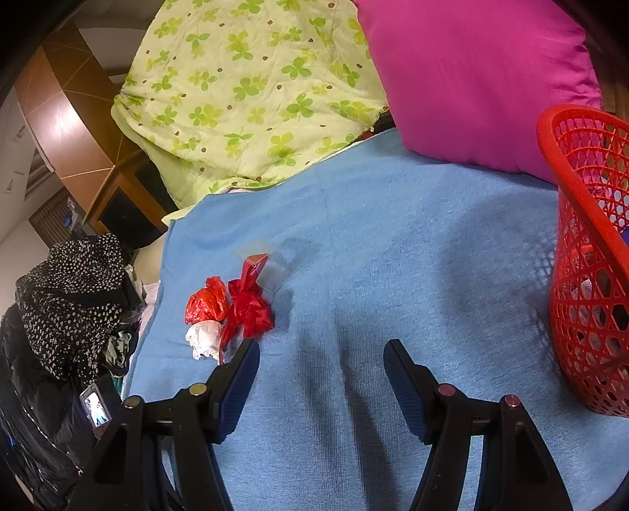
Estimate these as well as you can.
- more remote of the spot at pixel (x=247, y=212) and the spot at pixel (x=212, y=398): The spot at pixel (x=247, y=212).
- more remote of the spot at pixel (x=185, y=328) and the spot at pixel (x=246, y=352): The spot at pixel (x=185, y=328).
- more remote of the spot at pixel (x=280, y=363) and the spot at pixel (x=320, y=275): The spot at pixel (x=320, y=275).
- distance camera to the spot at pixel (x=452, y=97): 200mm.
- distance from the spot at pixel (x=185, y=328) to the spot at pixel (x=247, y=212): 314mm.
